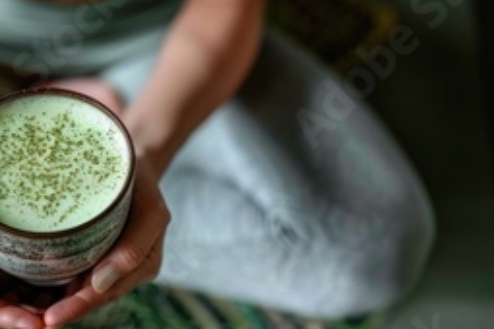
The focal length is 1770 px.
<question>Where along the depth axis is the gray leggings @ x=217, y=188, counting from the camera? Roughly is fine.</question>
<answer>134 cm</answer>
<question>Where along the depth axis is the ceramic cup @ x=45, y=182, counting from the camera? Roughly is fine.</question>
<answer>97 cm</answer>
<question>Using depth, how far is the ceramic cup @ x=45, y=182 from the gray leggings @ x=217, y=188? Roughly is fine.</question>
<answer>40 cm</answer>
